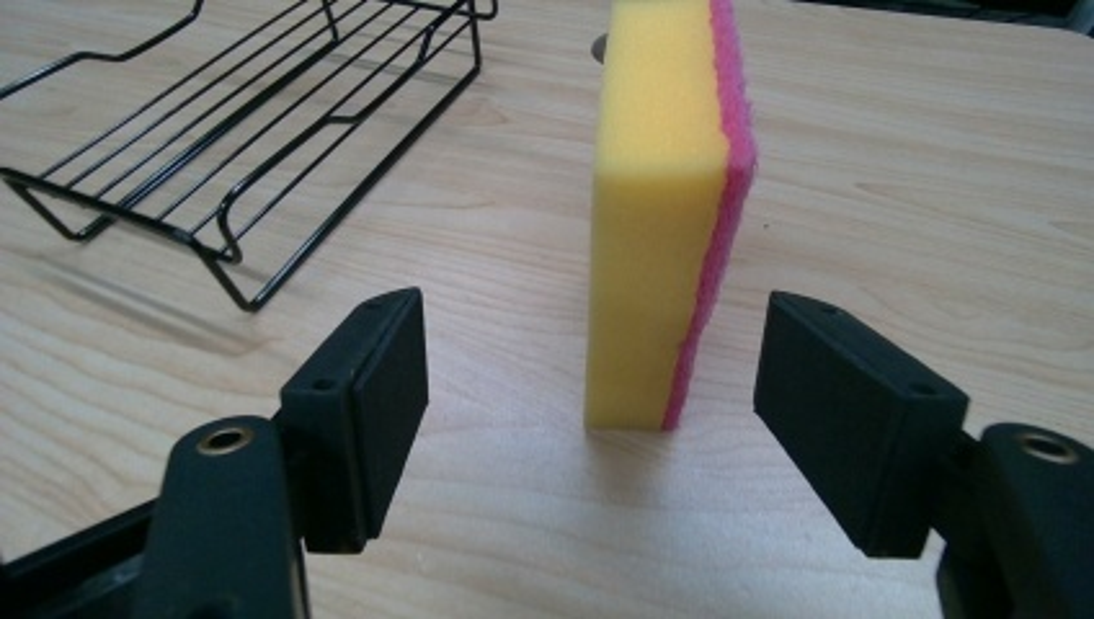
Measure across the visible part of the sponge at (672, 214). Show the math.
Physical size ~ 2.8 cm
Edges: (595, 210), (739, 218)
Size in the image = sqrt((739 - 595)**2 + (218 - 210)**2) = 144 px
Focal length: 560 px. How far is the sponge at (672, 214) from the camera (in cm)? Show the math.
Distance = focal length * physical size / size in the image = 560 * 2.8 / 144 = 10.9 cm
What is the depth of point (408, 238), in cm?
24.8
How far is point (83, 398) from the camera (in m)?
0.208
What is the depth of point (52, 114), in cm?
32.9
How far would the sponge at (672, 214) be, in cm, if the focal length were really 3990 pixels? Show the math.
Distance = focal length * physical size / size in the image = 3990 * 2.8 / 144 = 77.6 cm
